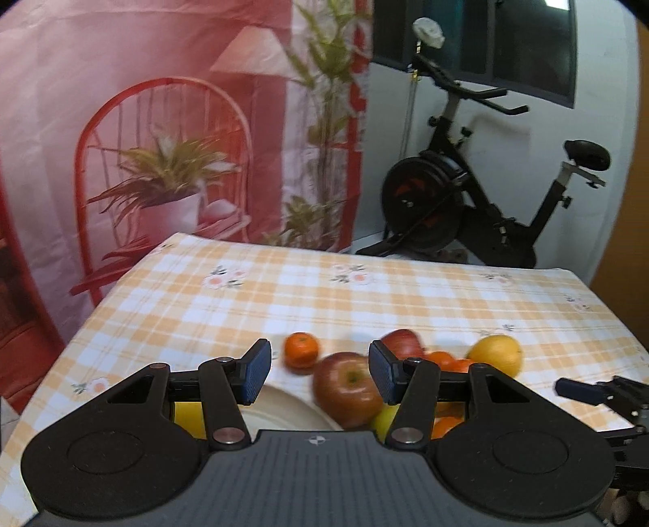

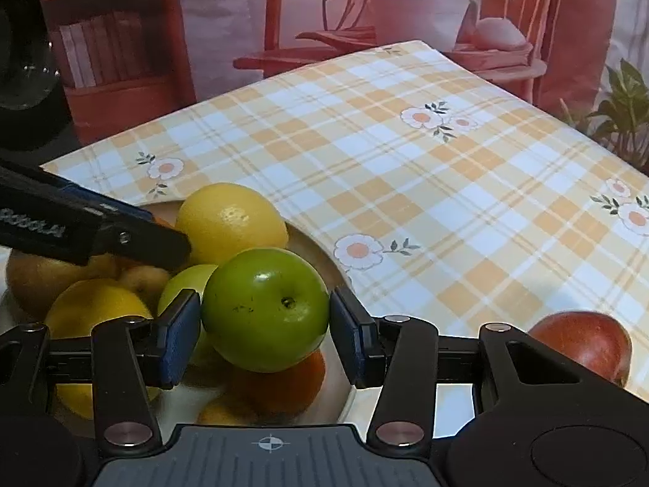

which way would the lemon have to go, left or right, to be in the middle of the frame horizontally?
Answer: right
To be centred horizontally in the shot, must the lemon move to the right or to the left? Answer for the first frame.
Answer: left
